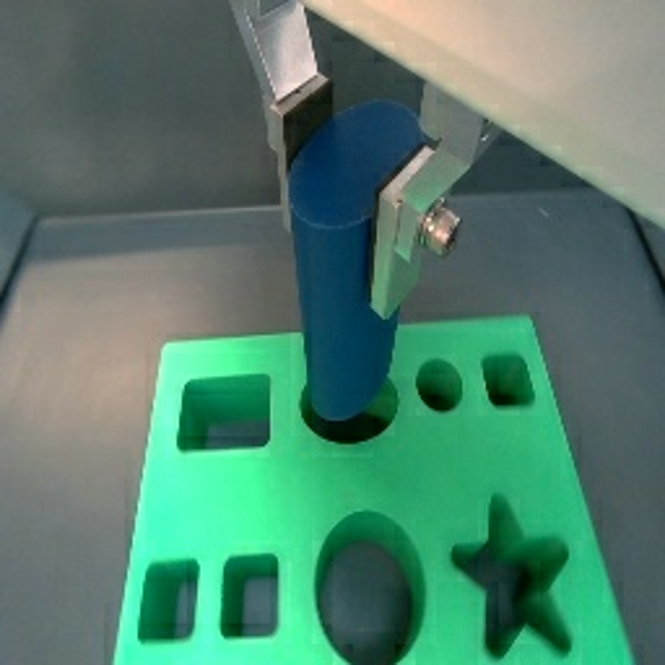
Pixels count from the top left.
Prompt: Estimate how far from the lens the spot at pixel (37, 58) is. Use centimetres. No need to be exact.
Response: 29 centimetres

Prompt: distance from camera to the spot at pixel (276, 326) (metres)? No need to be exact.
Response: 0.32 metres

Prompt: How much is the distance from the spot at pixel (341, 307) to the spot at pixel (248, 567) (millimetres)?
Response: 130 millimetres

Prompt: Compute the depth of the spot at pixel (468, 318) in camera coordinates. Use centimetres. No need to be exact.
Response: 31 centimetres

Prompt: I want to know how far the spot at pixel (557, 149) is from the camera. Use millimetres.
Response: 67 millimetres

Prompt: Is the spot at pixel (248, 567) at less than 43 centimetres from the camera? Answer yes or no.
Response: yes

